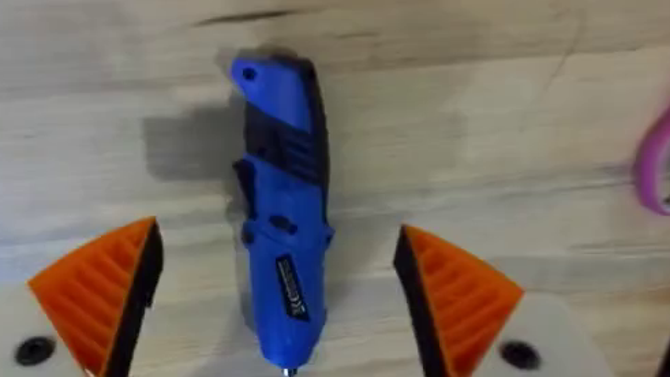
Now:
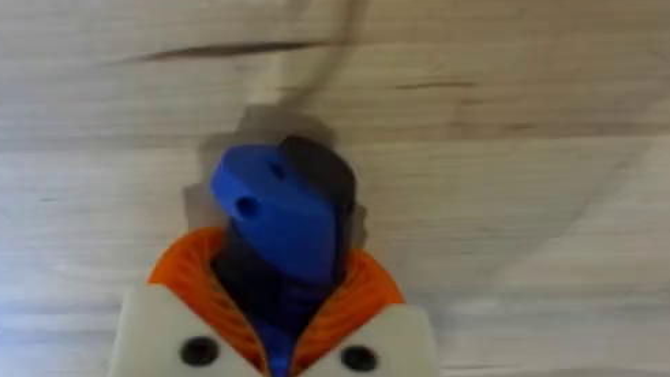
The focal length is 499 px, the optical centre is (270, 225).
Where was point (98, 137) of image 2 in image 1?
[161, 76]
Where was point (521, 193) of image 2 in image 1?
[418, 106]
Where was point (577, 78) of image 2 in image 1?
[433, 28]
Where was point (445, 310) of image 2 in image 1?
[386, 205]
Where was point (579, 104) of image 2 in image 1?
[438, 44]
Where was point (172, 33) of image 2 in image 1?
[210, 7]
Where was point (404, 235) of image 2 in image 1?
[352, 142]
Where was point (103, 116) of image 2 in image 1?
[165, 61]
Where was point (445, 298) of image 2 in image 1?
[385, 194]
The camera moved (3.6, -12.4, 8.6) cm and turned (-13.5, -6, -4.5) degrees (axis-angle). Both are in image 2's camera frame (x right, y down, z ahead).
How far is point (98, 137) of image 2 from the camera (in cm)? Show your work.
Match in image 1: (161, 76)
Lens distortion: small
Without the rotation = (161, 76) rotated by (13.5, 6, 4.5) degrees = (224, -68)
Disparity in y = -68 - 137 = -205 px
Pixels from centre = -68 - 225 = -293 px
Depth = (focal length * move down - pixels from centre * move ahead) / disparity = (499 * (-12.4) - (-293) * 8.6) / (-205) = (-6187.6 - (-2519.8)) / (-205) = -3667.8 / (-205) = 17.9 cm
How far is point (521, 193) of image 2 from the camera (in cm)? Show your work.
Match in image 1: (418, 106)
Lens distortion: small
Without the rotation = (418, 106) rotated by (13.5, 6, 4.5) degrees = (509, -20)
Disparity in y = -20 - 193 = -213 px
Pixels from centre = -20 - 225 = -245 px
Depth = (focal length * move down - pixels from centre * move ahead) / disparity = (499 * (-12.4) - (-245) * 8.6) / (-213) = (-6187.6 - (-2107)) / (-213) = -4080.6 / (-213) = 19.2 cm
